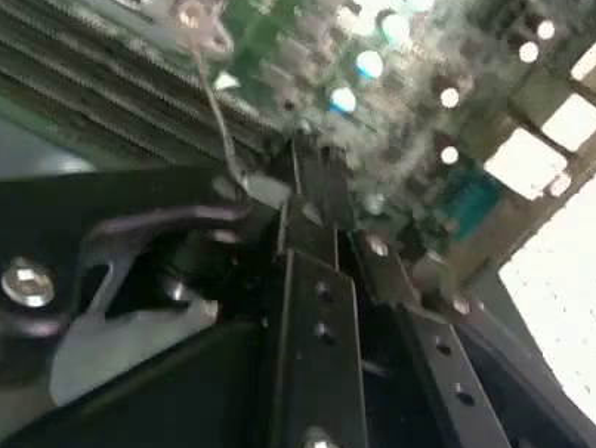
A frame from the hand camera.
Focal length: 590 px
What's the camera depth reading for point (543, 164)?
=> 19.1 cm
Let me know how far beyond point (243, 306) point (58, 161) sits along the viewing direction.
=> 9.8 cm
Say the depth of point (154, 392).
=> 6.8 cm
